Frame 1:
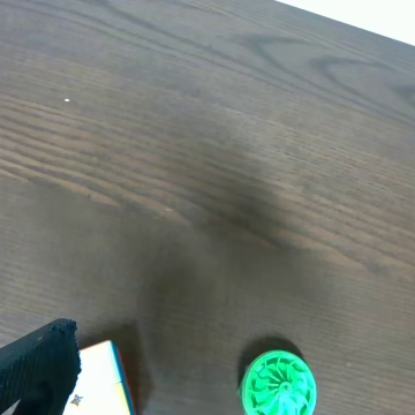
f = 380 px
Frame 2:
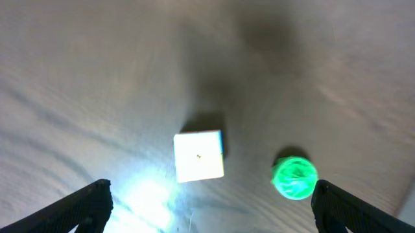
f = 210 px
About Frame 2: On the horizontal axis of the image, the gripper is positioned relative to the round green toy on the left.
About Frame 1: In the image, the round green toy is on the right.
